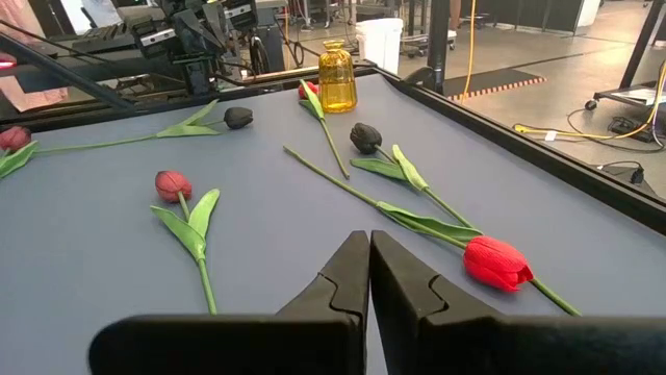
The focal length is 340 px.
Question: Suppose the leaf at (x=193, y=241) gets bumped rightward in the photo. Does that move it toward the centre?
Answer: yes

Question: Which half of the photo would a careless crop have to discard to lose the leaf, right or left?
Answer: left

